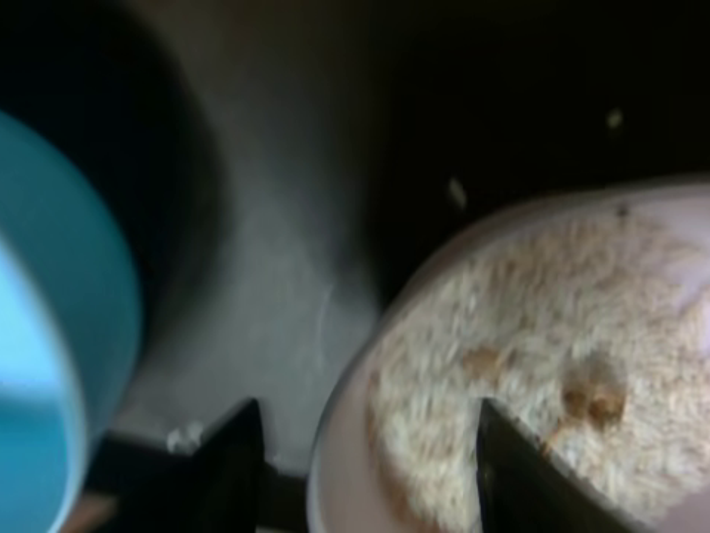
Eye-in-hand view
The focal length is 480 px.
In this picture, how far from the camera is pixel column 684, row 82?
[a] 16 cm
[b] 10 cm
b
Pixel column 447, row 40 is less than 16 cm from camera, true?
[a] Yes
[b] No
a
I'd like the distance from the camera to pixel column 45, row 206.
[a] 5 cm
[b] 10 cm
b
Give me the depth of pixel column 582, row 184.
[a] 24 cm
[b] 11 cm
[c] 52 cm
b
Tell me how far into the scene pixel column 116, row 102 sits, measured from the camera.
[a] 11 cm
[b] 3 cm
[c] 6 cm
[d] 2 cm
a
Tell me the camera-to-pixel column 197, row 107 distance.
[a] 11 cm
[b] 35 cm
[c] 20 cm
a
